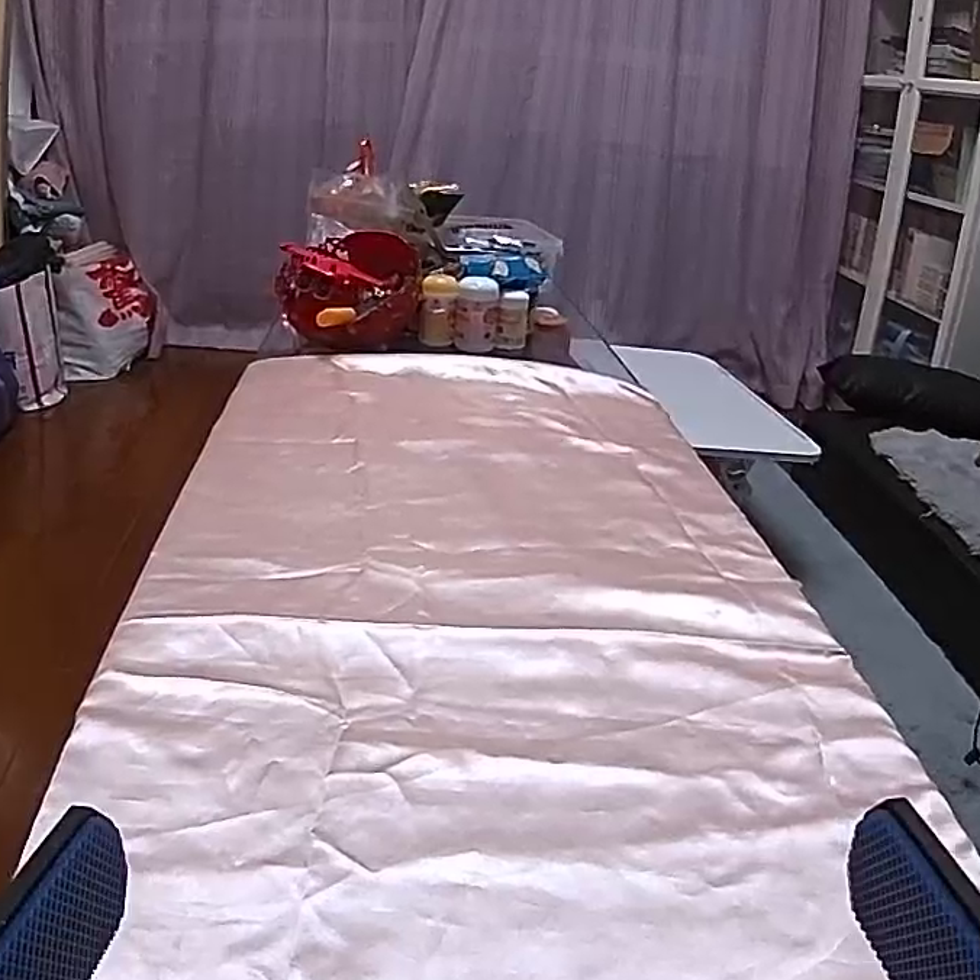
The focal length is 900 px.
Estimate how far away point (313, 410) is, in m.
0.990
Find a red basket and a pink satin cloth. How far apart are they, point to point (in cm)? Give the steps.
Red basket: pixel (358, 279), depth ≈ 122.4 cm
Pink satin cloth: pixel (487, 769), depth ≈ 50.2 cm
Gap across the image ≈ 55.5 cm
Depth gap = 122.4 - 50.2 = 72.2 cm
Straight-line distance = √(gap across the image² + depth gap²) = √(55.5² + 72.2²) = 91.1 cm
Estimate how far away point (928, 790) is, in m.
0.505
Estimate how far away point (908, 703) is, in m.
1.248
